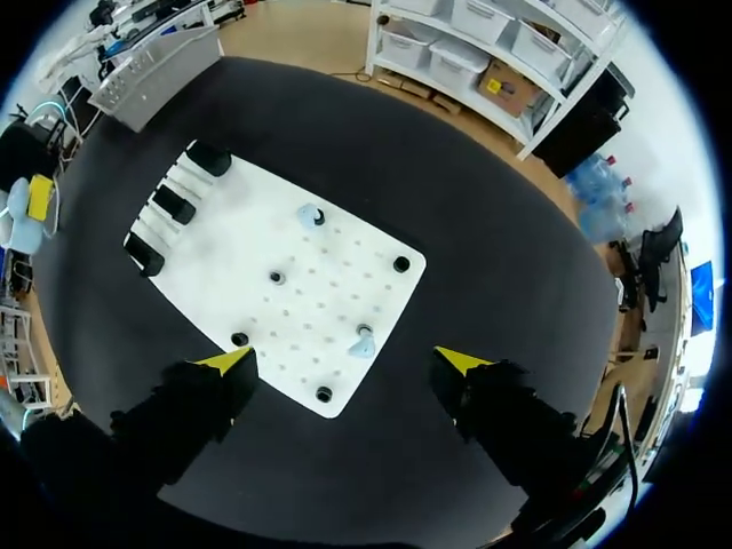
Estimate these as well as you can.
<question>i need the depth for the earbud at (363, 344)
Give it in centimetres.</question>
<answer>about 16.6 cm</answer>
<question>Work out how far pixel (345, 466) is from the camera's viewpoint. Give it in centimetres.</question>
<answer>about 16.2 cm</answer>
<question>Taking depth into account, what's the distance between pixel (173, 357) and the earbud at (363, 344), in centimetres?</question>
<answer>about 18.4 cm</answer>
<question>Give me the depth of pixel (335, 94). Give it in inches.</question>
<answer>about 9.8 in</answer>
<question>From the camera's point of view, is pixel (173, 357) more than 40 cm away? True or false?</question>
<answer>false</answer>
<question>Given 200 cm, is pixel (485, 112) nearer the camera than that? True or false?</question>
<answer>true</answer>
